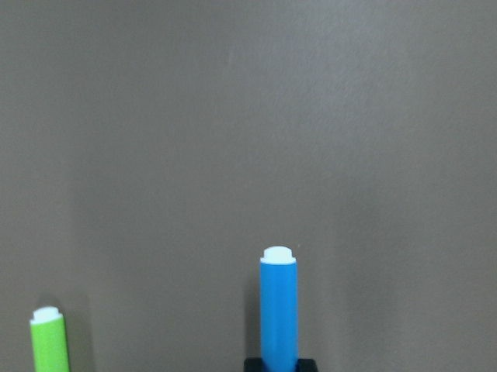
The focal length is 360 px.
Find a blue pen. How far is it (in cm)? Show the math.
Position in the image: (278, 265)
Edges: (261, 309), (297, 309)
Apparent span = 297 - 261 = 36 px
Real span ≈ 1.6 cm
Distance = focal length × real span / apparent span = 360 × 1.6 / 36 = 16.0 cm
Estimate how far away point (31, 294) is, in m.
0.201
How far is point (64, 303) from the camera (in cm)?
19.9
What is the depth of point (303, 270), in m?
0.193
